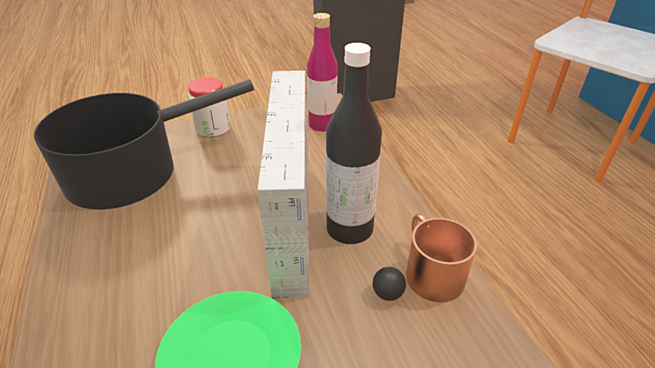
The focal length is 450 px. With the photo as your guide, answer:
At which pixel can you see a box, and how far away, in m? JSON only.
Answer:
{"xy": [286, 187], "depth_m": 0.500}

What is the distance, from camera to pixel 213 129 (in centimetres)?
91.5

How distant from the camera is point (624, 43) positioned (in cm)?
171.8

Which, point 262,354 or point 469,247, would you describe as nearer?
point 262,354

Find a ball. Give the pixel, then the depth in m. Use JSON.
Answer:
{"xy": [389, 283], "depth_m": 0.593}

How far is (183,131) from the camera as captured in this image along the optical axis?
951 millimetres

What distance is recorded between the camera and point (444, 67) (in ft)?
8.557

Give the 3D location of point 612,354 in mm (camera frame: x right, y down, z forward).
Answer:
(775, 465, 1230)

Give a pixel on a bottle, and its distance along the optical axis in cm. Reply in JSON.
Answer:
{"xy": [322, 76], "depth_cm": 86.9}

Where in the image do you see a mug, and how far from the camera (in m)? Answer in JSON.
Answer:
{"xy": [440, 247], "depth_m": 0.665}

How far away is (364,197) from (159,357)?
1.091 ft

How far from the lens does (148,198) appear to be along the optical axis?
0.786 m

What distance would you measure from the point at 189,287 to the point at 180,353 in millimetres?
108

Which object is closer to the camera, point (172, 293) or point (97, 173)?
point (172, 293)

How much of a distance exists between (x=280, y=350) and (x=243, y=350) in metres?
0.047

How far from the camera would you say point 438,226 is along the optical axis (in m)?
0.640

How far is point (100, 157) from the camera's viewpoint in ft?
2.290

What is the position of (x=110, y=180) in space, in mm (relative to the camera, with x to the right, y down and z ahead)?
(-351, -5, 729)

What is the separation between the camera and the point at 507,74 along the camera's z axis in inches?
100.09

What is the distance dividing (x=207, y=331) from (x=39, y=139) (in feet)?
1.474

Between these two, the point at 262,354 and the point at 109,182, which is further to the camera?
the point at 109,182
